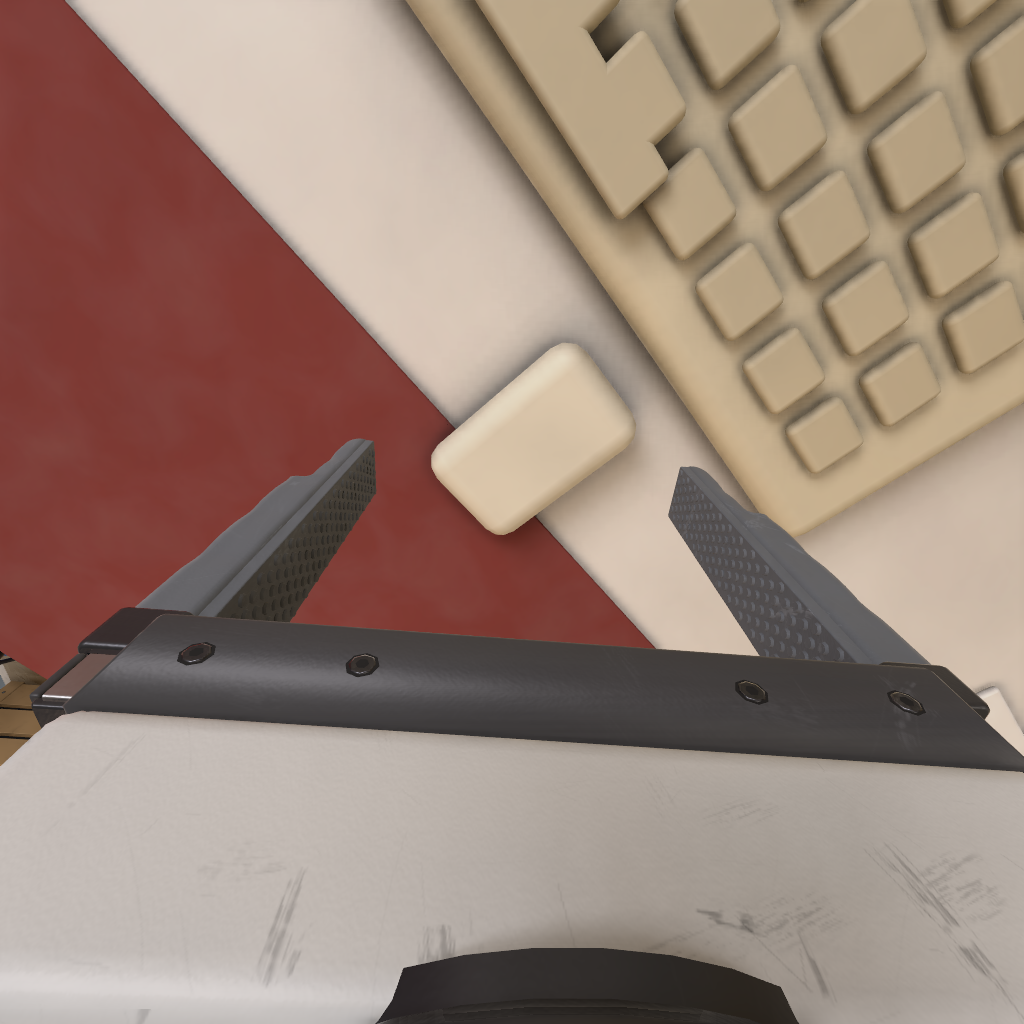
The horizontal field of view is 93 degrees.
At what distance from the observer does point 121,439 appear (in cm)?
28.8

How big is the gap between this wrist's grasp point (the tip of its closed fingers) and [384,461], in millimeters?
120

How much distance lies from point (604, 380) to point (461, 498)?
0.103 meters

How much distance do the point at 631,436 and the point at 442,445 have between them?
0.346 feet

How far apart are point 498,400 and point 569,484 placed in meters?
0.062

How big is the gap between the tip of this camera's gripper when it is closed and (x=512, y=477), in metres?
0.064

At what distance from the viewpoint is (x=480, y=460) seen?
267mm

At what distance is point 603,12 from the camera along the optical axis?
0.177 meters

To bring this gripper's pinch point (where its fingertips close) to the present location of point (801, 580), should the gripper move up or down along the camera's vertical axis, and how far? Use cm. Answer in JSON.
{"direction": "down", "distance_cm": 3.2}

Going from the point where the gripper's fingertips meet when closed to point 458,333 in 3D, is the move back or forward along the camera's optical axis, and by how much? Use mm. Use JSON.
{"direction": "forward", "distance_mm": 57}

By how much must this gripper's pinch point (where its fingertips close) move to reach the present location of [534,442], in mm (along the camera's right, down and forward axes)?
(6, -24, 54)

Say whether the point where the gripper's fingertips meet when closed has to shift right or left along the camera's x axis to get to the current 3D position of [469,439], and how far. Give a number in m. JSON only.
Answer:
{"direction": "left", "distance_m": 0.029}

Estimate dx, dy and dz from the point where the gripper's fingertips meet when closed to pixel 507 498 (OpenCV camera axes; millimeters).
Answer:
(-9, 6, 69)

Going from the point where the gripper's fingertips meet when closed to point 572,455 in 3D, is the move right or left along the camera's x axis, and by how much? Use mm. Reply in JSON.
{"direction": "right", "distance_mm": 27}

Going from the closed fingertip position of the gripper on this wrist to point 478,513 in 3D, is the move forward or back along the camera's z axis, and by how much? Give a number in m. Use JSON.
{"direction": "forward", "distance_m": 0.075}

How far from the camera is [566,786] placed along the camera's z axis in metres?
0.056

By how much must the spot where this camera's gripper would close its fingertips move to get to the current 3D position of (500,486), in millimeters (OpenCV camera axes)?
(-13, 0, 65)

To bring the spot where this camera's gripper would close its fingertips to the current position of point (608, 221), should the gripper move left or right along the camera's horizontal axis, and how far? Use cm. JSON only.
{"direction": "right", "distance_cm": 3.8}

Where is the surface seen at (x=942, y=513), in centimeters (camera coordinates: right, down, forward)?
(27.6, 0.1, 30.9)

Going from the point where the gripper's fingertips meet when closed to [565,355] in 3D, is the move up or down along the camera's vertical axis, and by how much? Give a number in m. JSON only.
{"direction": "up", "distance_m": 0.066}
